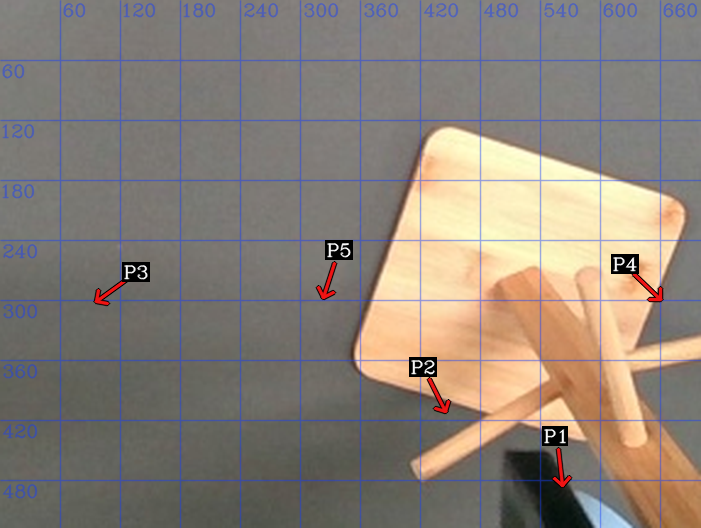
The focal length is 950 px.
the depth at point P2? 24.1 inches.
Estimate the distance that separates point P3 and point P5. 5.5 inches.
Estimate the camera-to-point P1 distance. 5.6 inches.
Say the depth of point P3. 22.8 inches.
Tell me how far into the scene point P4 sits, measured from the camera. 23.6 inches.
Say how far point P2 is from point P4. 5.8 inches.
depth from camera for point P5 23.1 inches.
